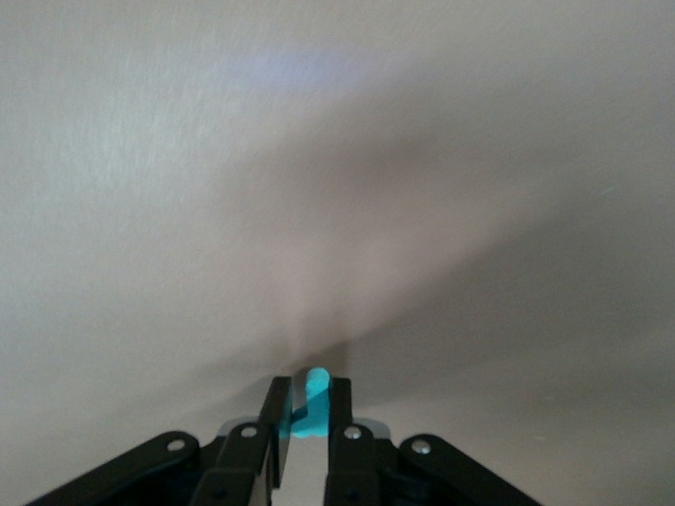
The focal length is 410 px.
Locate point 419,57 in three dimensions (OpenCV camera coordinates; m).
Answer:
(0.026, -0.065, 0.134)

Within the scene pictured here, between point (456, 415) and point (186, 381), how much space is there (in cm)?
11.4

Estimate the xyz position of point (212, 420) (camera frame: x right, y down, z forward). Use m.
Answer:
(-0.054, 0.070, 0.172)

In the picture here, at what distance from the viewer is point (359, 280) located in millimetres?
155

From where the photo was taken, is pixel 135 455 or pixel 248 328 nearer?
pixel 135 455

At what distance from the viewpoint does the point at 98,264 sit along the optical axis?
154 mm

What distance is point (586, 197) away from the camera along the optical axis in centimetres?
14.6

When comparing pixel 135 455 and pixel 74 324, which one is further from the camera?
pixel 74 324

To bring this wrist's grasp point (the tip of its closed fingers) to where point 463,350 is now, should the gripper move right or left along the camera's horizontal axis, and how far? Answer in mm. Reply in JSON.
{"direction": "right", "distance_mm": 60}

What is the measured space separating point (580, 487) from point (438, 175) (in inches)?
6.16

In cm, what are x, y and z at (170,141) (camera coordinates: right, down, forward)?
(-5.9, -3.9, 14.2)

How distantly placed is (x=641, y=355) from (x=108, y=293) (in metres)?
0.213

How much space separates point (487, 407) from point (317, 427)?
0.073 metres

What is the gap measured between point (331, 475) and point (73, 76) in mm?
148

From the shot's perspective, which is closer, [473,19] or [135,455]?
[135,455]

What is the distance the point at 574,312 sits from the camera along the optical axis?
15.8cm

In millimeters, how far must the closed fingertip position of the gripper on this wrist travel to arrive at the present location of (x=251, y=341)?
35

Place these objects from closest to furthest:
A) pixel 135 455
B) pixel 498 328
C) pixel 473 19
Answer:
pixel 135 455 → pixel 473 19 → pixel 498 328

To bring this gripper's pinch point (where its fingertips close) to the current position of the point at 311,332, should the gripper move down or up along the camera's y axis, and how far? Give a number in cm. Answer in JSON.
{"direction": "up", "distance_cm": 2.9}

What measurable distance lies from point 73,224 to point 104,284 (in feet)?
0.082

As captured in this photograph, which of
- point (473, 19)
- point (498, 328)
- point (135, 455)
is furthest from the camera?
point (498, 328)

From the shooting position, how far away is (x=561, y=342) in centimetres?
16.2

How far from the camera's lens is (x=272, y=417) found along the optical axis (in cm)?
12.9

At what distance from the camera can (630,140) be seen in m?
0.141

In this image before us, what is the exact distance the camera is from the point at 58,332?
0.530ft

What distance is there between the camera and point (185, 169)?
144 mm

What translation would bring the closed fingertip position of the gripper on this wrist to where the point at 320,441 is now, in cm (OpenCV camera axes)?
(0.2, 2.1, 1.1)
